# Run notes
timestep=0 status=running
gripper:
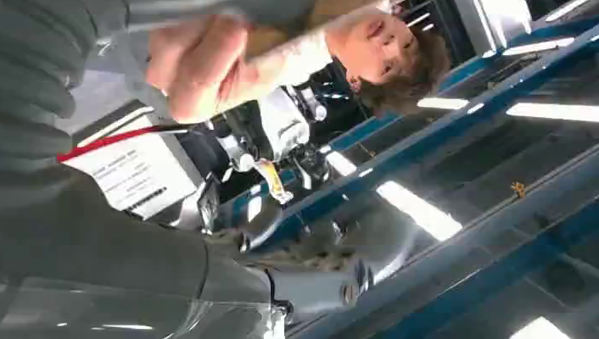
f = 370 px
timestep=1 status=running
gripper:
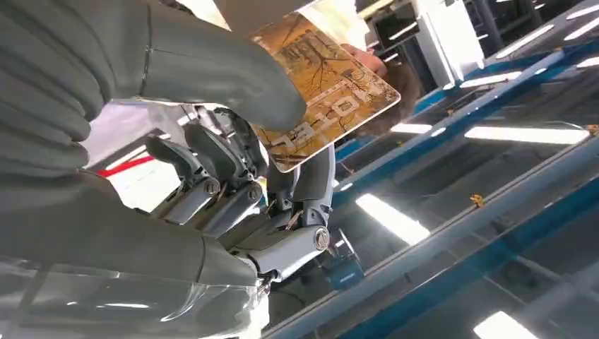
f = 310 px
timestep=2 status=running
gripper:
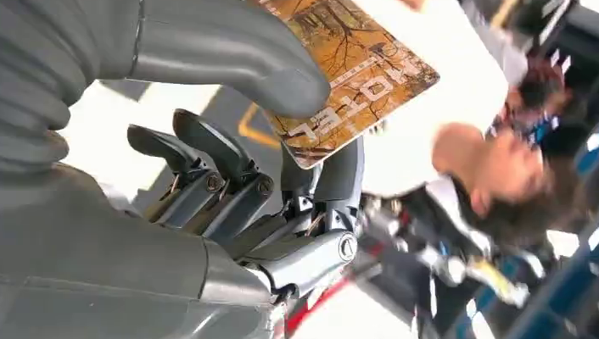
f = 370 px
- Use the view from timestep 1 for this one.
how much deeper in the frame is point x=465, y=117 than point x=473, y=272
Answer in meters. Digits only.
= 1.61
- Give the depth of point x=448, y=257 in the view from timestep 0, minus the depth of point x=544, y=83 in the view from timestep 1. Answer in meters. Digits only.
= -1.45
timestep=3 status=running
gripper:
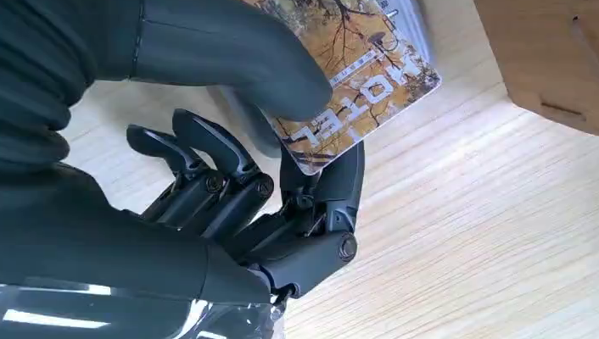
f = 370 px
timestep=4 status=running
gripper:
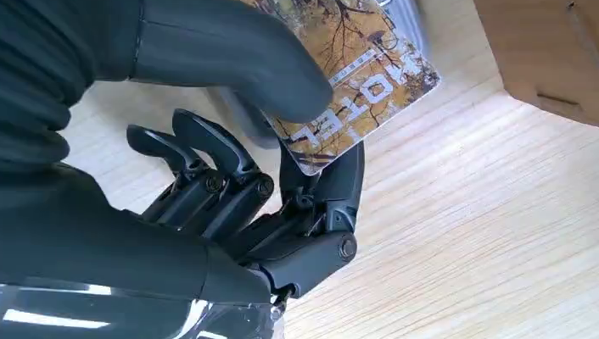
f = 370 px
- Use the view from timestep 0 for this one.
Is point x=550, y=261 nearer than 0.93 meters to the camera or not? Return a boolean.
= False
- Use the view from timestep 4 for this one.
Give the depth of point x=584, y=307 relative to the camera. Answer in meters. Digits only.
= 0.25
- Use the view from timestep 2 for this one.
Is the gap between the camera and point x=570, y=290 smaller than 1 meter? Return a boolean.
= False
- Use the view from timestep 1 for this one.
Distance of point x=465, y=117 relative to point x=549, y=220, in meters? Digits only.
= 1.97
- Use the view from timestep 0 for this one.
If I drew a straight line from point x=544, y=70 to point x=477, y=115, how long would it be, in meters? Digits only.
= 0.91
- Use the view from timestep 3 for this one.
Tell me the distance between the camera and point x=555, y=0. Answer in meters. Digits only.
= 0.12
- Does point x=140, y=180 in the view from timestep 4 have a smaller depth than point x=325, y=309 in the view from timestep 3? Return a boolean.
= True
